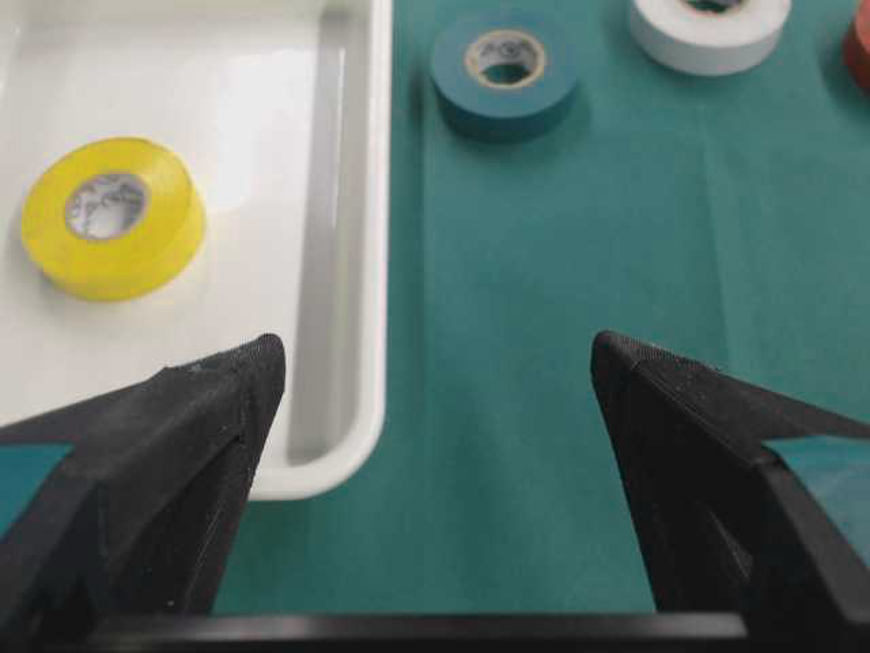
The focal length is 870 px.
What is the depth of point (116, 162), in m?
0.382
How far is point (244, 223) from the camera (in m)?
0.391
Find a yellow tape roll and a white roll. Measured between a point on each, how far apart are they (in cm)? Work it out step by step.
Yellow tape roll: at (113, 225), depth ≈ 37.7 cm
White roll: at (711, 37), depth ≈ 40.7 cm
Offset across the image ≈ 28.6 cm
Depth offset = 40.7 - 37.7 = 3.0 cm
Straight-line distance = √(offset across the image² + depth offset²) = √(28.6² + 3.0²) = 28.8 cm
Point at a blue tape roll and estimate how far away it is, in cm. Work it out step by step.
Pixel: (506, 75)
Opposite edges: (438, 89), (576, 62)
Size in the image = √((576 - 438)² + (89 - 62)²) = 141 px
Physical size ≈ 6.7 cm
Depth = focal length · physical size / size in the image = 870 · 6.7 / 141 = 41.3 cm
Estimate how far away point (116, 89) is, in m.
0.433
